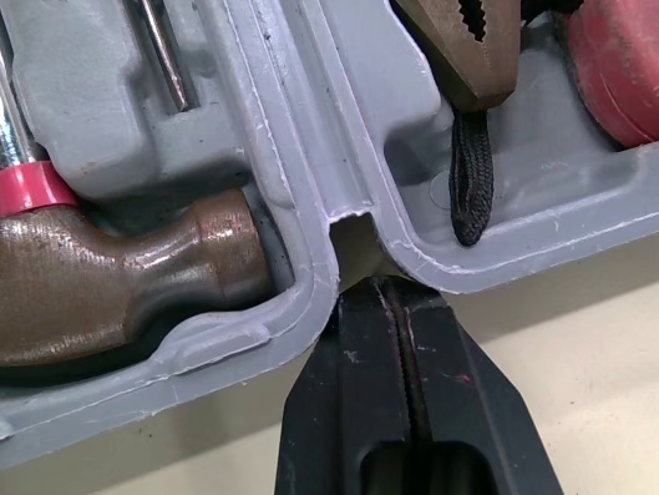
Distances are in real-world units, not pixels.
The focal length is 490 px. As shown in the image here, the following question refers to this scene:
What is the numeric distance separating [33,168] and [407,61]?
70 millimetres

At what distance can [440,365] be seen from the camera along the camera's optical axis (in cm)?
6.8

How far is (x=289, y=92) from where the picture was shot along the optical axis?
0.293 feet

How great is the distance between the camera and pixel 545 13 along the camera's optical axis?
111 millimetres

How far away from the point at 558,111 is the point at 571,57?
0.038 ft

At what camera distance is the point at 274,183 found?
0.083 meters

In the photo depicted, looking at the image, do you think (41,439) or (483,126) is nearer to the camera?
(41,439)

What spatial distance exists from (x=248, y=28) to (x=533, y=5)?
62 millimetres

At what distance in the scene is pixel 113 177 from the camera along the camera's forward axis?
0.286ft

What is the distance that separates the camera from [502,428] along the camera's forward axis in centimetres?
6.0

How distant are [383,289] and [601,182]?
4.7 cm

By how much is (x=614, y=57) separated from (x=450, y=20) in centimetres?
3.4

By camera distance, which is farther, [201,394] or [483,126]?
[483,126]

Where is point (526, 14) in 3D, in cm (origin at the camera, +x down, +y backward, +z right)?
(-5.1, -10.6, 4.3)

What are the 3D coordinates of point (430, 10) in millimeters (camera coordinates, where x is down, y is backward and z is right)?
(-46, -94, 20)

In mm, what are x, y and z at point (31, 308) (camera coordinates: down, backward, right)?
(10, -79, -48)

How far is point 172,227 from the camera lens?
8.5cm

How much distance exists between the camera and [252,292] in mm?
84

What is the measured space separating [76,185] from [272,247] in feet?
0.118

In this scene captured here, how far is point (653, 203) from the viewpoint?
0.290 feet
